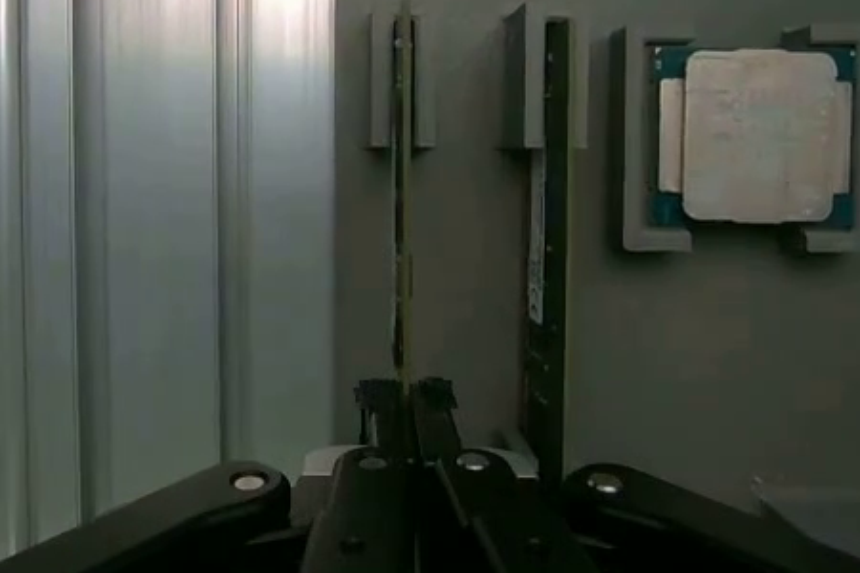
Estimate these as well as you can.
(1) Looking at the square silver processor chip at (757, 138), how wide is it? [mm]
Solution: about 42 mm
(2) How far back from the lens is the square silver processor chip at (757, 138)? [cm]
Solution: about 18.6 cm
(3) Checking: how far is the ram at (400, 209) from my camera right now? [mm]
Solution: about 199 mm
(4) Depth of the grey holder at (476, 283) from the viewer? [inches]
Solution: about 7.9 in
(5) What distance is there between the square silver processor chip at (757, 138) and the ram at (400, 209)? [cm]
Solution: about 9.1 cm
